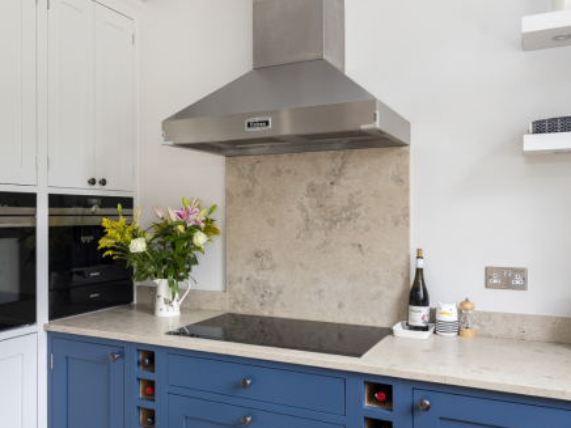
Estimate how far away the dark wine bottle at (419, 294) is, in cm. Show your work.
Endpoints: (420, 248), (417, 329)
True span ≈ 33.6 cm
Span in pixels = √((420 − 417)² + (329 − 248)²) = 81 px
Focal length ≈ 560 px
Distance from the camera = focal length × true span / span in pixels = 560 × 33.6 / 81 = 232.3 cm
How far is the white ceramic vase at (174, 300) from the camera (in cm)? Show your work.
Endpoints: (166, 278), (166, 317)
True span ≈ 18.8 cm
Span in pixels = 317 − 278 = 39 px
Distance from the camera = focal length × true span / span in pixels = 560 × 18.8 / 39 = 269.9 cm
